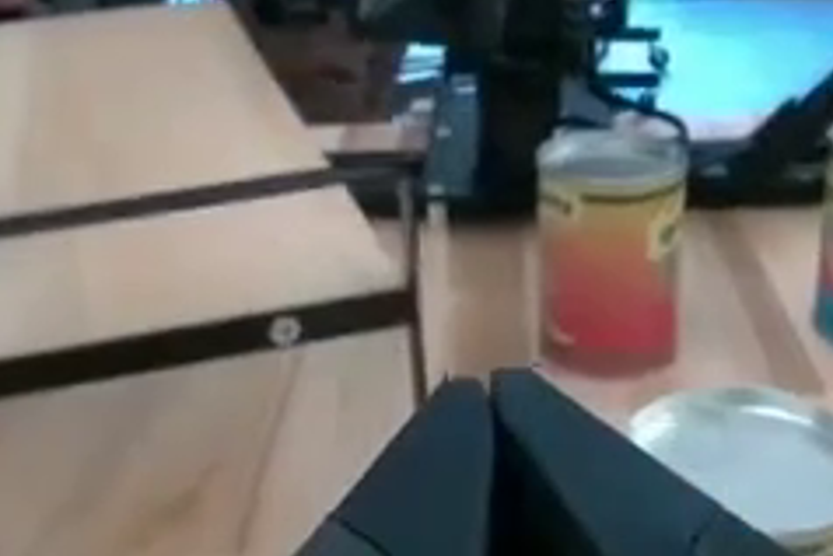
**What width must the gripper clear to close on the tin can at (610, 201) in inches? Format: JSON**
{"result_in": 2.4}

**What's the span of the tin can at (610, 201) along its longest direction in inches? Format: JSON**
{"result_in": 4.3}

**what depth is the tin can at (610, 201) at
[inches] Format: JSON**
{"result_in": 19.1}

